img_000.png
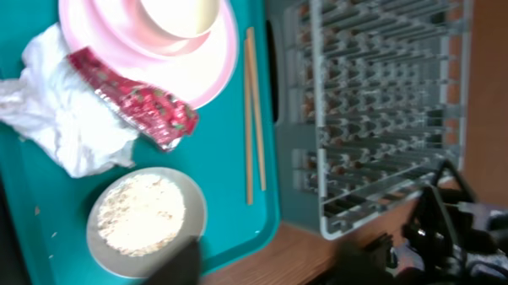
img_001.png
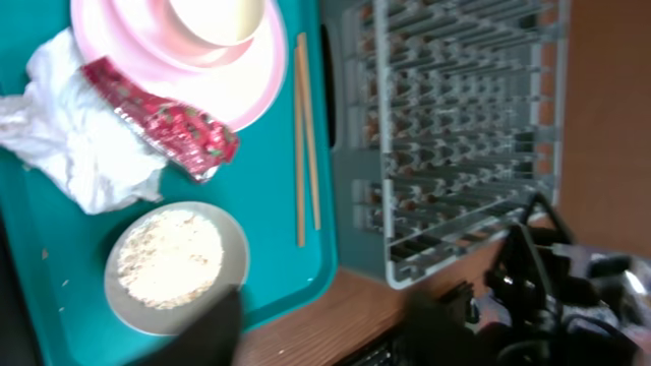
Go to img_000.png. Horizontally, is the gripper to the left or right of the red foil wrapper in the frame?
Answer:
Right.
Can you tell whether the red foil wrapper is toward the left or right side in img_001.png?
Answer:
Left.
